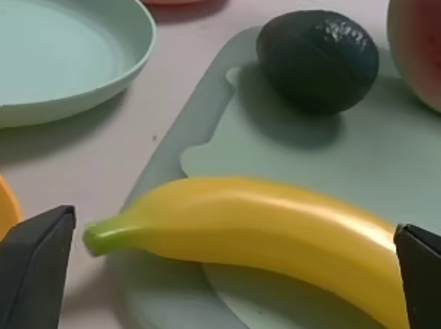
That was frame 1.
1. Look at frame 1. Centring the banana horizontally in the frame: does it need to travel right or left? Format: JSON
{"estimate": "left"}
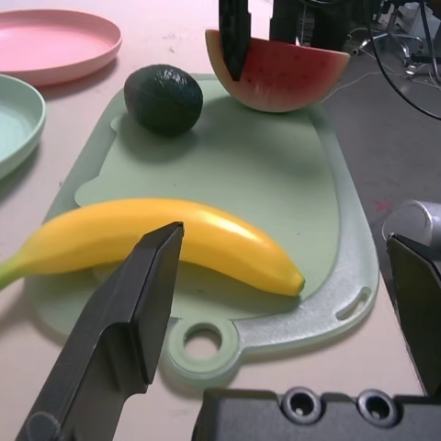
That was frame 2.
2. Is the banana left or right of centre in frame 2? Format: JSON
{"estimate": "left"}
